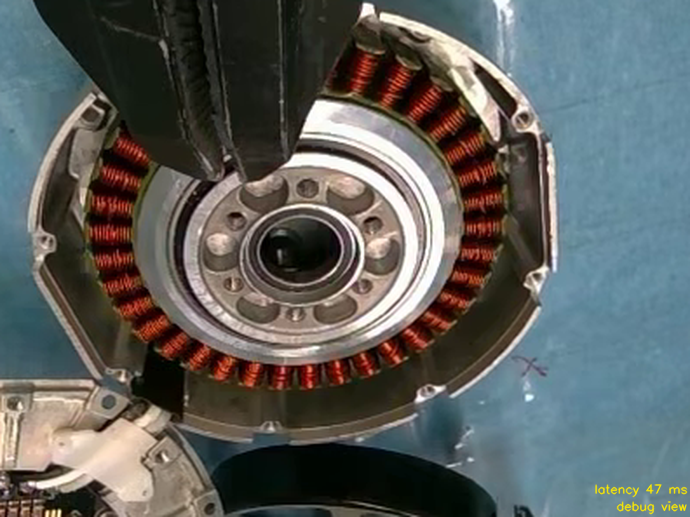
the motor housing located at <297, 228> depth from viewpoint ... 12.9 cm.
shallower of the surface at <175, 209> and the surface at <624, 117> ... The surface at <175, 209>.
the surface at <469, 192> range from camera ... 12.5 cm.
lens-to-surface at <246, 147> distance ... 8.9 cm.
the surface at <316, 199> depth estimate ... 11.8 cm.
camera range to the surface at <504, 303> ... 13.7 cm.
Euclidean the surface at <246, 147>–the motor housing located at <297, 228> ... 4.1 cm.
